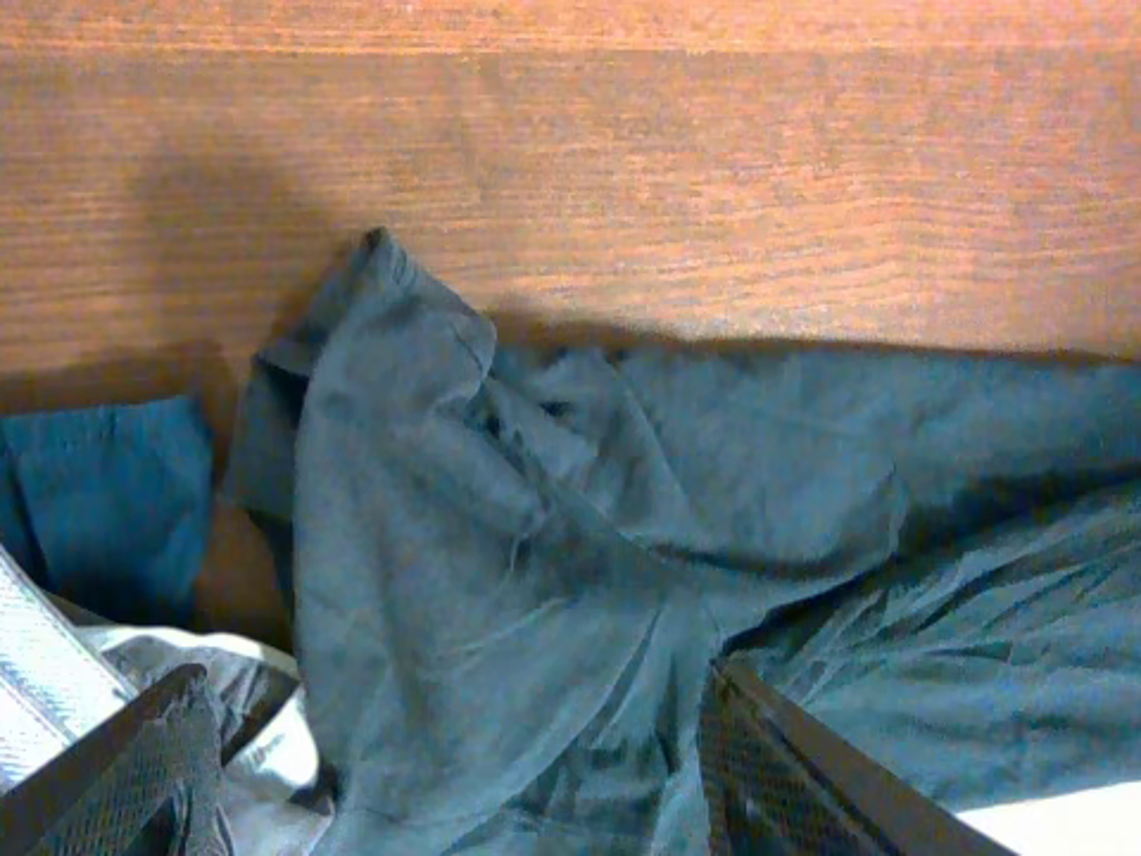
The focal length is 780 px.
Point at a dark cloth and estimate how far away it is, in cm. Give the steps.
Position in the image: (84, 483)
Edge pixels: (54, 412), (75, 603)
Size in pixels = √((75 - 54)² + (603 - 412)²) = 192 px
True size ≈ 6.1 cm
Distance = focal length × true size / size in pixels = 780 × 6.1 / 192 = 24.8 cm
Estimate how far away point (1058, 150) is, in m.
0.355
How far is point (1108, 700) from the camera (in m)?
0.382
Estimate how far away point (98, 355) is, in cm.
25.6
